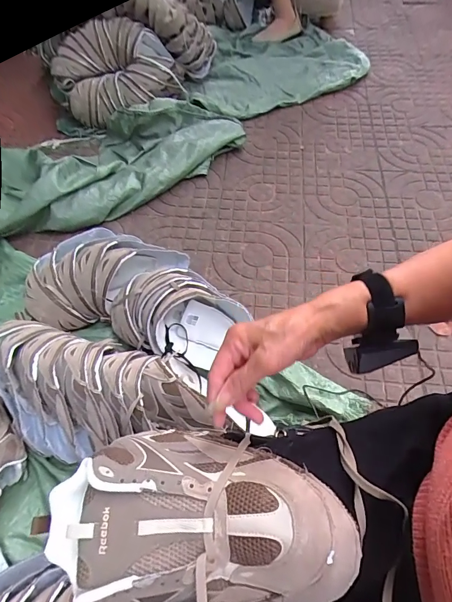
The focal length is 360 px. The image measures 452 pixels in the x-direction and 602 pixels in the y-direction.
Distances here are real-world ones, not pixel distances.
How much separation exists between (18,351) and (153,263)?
332 mm

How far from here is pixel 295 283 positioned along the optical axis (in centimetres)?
92.6

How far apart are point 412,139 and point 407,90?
0.278m

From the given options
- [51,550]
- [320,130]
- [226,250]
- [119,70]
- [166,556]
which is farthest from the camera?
[320,130]

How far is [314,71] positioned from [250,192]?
631 mm

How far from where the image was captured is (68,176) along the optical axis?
3.137 feet

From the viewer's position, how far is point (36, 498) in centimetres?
63.8

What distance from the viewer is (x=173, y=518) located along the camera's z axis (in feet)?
1.024

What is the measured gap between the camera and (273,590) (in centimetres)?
30.2

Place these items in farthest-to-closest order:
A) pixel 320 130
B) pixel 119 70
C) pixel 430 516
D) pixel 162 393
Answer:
pixel 320 130
pixel 119 70
pixel 162 393
pixel 430 516

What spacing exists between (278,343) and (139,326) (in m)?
0.466

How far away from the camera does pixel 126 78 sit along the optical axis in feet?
3.480

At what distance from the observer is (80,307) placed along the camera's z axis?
2.545ft

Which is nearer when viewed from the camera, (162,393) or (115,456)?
(115,456)

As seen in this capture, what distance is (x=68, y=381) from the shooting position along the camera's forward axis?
24.69 inches

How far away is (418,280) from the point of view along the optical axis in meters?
0.337

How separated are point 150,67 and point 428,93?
100.9 centimetres

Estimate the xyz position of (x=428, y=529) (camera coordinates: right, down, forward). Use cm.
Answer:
(15.1, 17.0, 27.1)

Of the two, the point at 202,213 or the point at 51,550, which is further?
the point at 202,213

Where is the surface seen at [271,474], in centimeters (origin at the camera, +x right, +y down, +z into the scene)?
(4.1, 15.6, 32.6)

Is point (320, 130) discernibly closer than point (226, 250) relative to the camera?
No

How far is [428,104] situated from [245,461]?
147.8 cm

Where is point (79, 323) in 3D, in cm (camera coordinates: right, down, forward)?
(-31.8, 4.9, 79.2)
